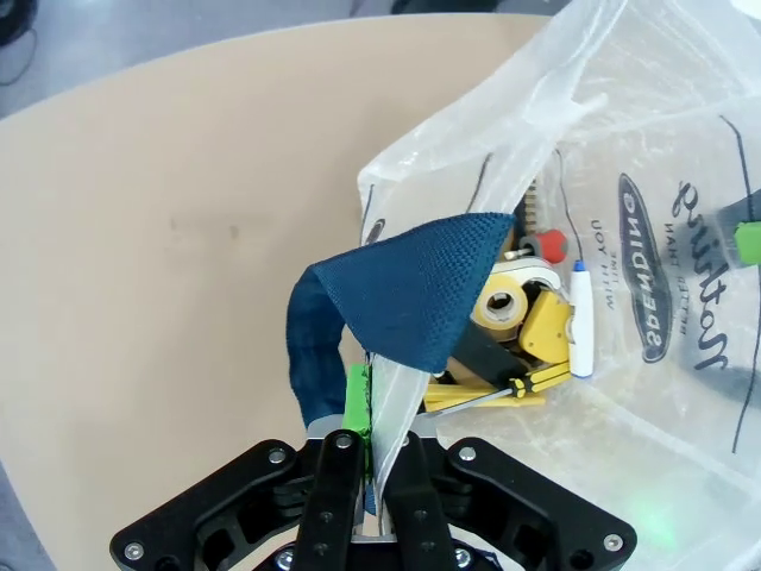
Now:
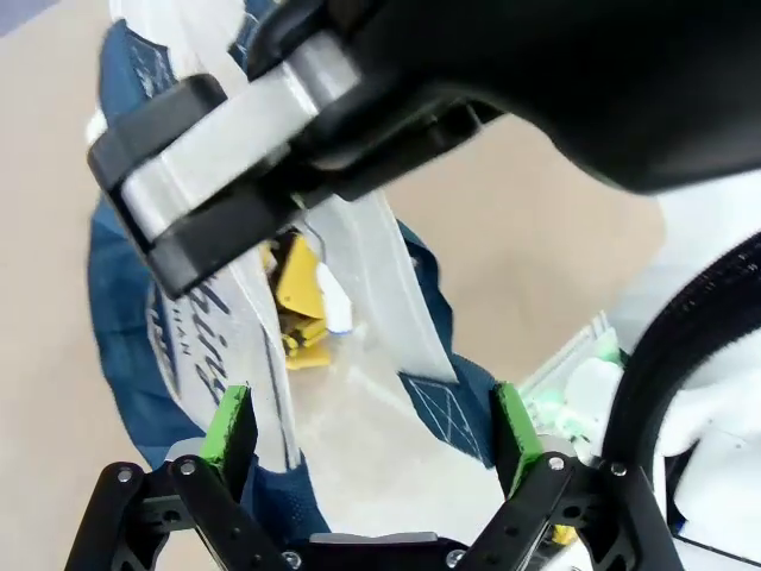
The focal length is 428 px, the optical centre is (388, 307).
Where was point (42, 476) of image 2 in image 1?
[217, 426]
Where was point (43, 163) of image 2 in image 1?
[337, 141]
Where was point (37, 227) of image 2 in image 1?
[315, 197]
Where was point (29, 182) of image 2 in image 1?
[317, 152]
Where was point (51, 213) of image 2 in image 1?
[334, 190]
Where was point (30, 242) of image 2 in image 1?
[303, 207]
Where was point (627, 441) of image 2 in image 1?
on the gripper
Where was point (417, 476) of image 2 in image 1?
hidden
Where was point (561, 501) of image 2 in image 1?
on the gripper
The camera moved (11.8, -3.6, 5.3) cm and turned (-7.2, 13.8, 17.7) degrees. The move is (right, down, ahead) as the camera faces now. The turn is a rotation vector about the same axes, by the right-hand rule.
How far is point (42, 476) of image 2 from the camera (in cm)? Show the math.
Match in image 1: (217, 426)
Lens distortion: too large to triangulate
Estimated depth: about 29.0 cm
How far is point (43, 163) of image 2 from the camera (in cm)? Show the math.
Match in image 1: (337, 141)
Lens distortion: too large to triangulate
Estimated depth: about 27.1 cm
